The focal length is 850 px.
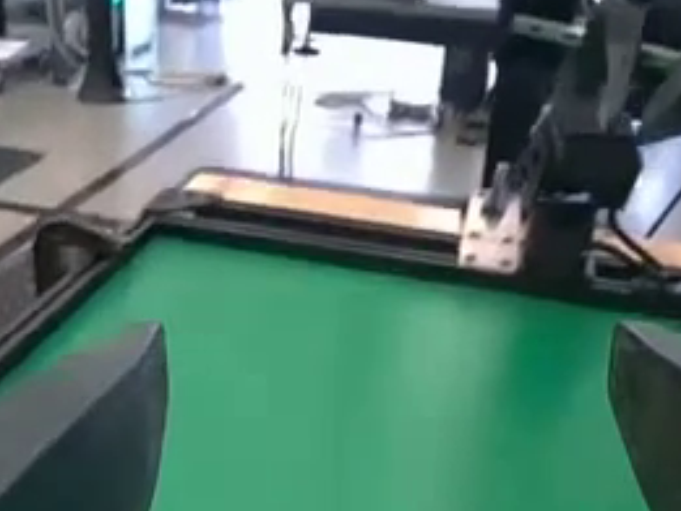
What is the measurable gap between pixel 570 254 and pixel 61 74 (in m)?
4.04

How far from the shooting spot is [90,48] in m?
3.99

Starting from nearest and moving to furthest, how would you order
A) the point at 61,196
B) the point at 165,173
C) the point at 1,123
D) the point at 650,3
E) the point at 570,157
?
the point at 650,3
the point at 570,157
the point at 61,196
the point at 165,173
the point at 1,123

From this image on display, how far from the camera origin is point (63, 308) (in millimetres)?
637

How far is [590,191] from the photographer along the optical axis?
0.69m

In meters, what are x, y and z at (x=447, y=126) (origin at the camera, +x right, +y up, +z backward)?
(0.491, 0.599, -3.915)

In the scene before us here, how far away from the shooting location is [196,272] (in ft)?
2.38

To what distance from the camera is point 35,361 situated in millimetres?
587

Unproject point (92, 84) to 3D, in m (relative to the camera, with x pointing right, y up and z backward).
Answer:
(-1.207, 0.832, -4.054)

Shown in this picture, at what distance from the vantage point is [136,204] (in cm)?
294.3

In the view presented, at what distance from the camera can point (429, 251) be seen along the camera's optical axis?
0.78 metres

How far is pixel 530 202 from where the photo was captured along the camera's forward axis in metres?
0.72

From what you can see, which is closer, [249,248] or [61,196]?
[249,248]

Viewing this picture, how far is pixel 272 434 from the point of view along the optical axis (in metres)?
0.54

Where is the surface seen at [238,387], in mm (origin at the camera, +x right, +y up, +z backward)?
(-69, -89, -576)

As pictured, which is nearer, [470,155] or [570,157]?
[570,157]

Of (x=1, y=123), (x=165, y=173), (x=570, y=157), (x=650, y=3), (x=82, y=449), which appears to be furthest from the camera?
(x=1, y=123)

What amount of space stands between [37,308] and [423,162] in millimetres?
3046

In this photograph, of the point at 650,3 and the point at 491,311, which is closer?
the point at 650,3

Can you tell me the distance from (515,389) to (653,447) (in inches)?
20.07

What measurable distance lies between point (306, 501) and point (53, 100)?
3.90 meters

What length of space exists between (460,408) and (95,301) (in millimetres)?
299
